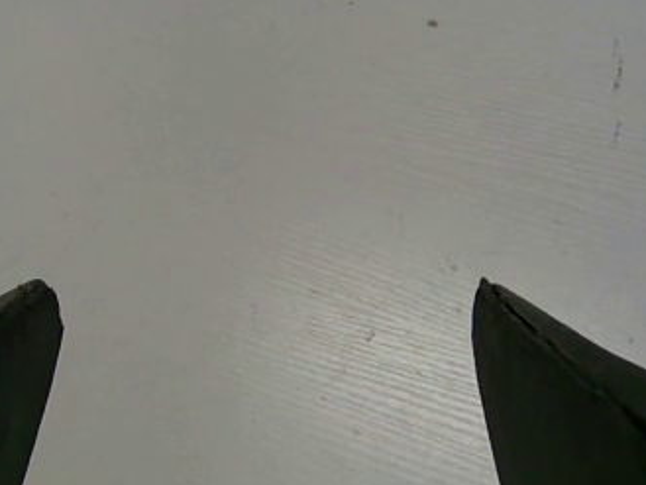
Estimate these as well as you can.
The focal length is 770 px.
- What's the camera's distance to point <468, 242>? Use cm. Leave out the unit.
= 41.0
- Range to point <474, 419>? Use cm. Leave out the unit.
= 37.5
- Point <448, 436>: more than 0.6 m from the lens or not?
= No.
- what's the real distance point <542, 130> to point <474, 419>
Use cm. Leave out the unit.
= 16.3
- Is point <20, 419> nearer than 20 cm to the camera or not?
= Yes.
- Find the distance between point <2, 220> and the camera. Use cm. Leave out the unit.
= 47.7
